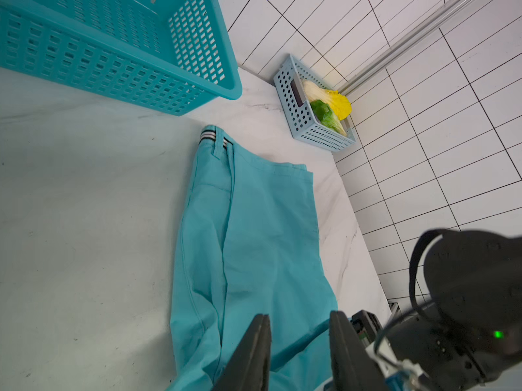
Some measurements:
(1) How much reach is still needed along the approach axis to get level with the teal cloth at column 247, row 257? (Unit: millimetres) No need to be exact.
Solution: 191
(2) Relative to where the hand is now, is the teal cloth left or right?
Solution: left
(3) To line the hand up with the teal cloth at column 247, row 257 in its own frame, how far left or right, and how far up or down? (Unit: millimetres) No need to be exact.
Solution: left: 63 and down: 137
